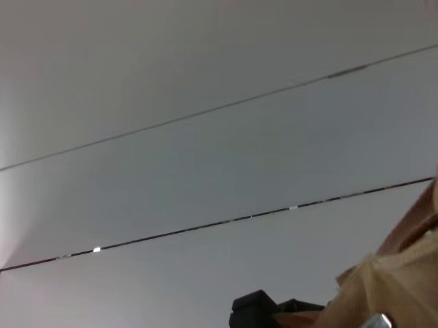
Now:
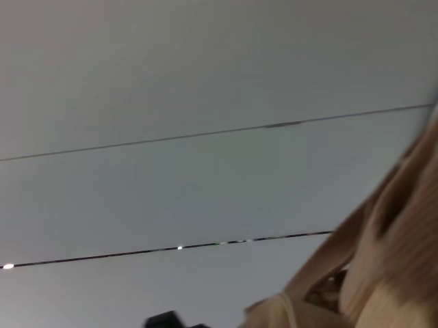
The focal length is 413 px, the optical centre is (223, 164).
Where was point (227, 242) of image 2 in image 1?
[298, 206]
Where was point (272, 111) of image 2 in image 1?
[330, 58]
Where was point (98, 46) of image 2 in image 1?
[138, 17]
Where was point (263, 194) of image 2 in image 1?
[330, 151]
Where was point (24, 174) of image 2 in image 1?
[91, 161]
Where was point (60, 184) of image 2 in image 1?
[126, 167]
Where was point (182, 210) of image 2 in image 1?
[247, 178]
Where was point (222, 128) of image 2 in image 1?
[278, 86]
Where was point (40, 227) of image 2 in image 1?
[115, 211]
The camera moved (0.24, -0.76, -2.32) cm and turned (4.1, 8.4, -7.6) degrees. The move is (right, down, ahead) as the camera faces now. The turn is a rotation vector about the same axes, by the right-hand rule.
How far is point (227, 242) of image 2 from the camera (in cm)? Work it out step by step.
Same point in image 1: (298, 206)
Lens distortion: small
Without the rotation = (298, 206) rotated by (-4.1, -8.4, 7.6) degrees = (229, 241)
Shift in x = 229 − 227 = 2 px, too small to triangulate
Estimated depth ≈ 90.3 cm
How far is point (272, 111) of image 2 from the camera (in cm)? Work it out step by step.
Same point in image 1: (330, 58)
Lens distortion: small
Without the rotation = (330, 58) rotated by (-4.1, -8.4, 7.6) degrees = (277, 102)
Shift in y = 102 − 111 = -9 px, too small to triangulate
Estimated depth ≈ 53.9 cm
